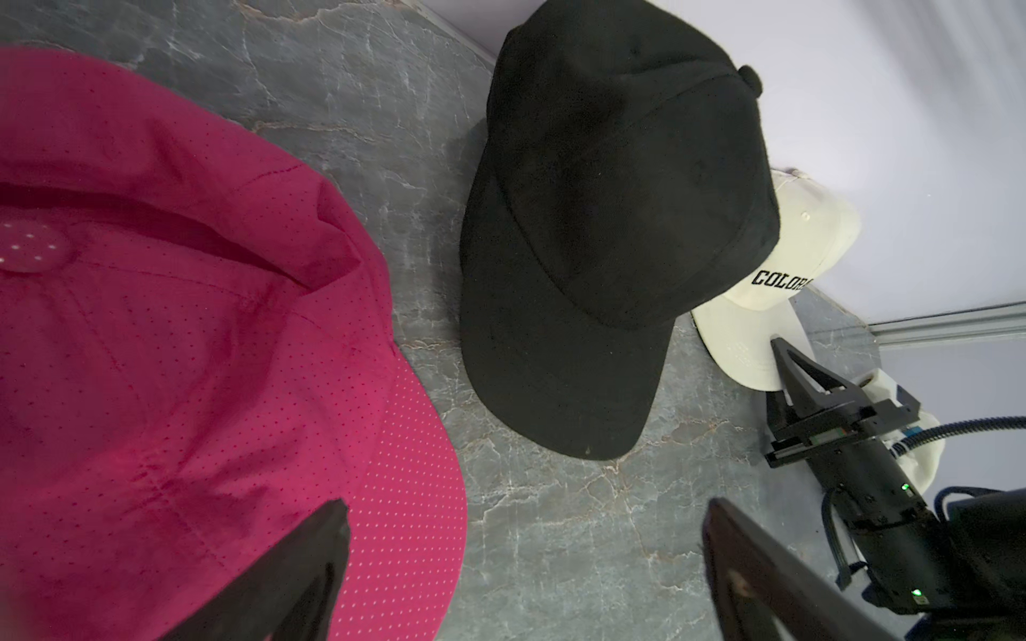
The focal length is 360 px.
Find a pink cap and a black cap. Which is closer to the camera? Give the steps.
Pink cap: at (211, 392), depth ≈ 13.8 cm
Black cap: at (621, 219), depth ≈ 17.8 cm
Depths: 13.8 < 17.8
Closer: pink cap
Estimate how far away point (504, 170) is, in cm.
19.1
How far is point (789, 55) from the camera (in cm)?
27.0
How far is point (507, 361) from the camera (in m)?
0.202
